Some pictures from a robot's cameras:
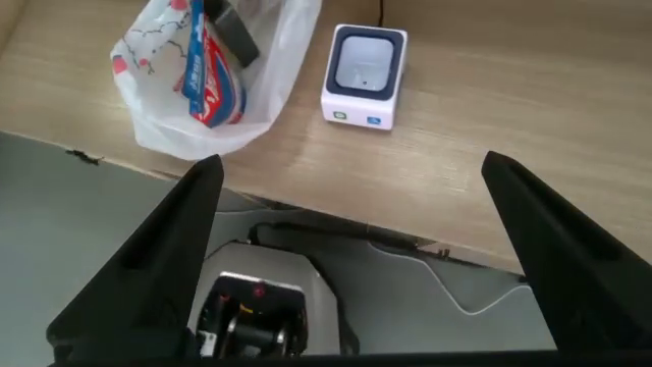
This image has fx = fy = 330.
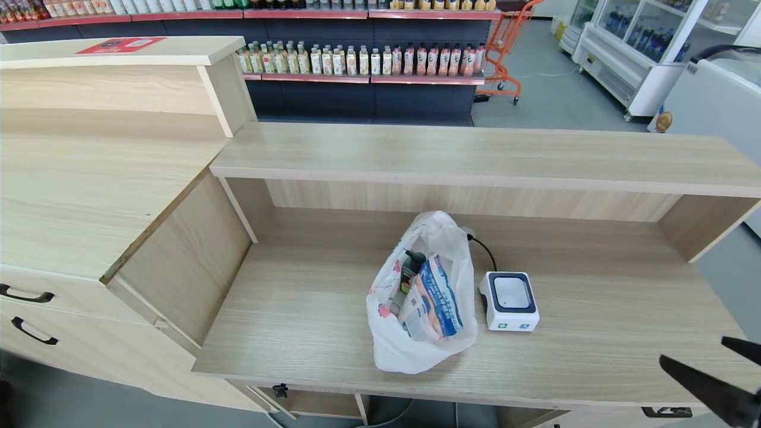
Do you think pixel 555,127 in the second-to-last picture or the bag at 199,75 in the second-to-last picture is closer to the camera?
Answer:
It's the bag at 199,75 in the second-to-last picture.
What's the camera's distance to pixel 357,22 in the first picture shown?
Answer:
Somewhere near 500 millimeters.
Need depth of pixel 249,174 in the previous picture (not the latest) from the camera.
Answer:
I'd estimate 467 millimeters.
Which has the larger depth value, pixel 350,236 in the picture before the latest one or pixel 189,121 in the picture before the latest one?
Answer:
pixel 350,236 in the picture before the latest one
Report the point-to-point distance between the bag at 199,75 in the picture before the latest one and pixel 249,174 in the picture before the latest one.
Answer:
They're about 160 millimeters apart.
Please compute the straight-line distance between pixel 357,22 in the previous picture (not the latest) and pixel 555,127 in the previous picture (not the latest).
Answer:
309 millimeters or so.
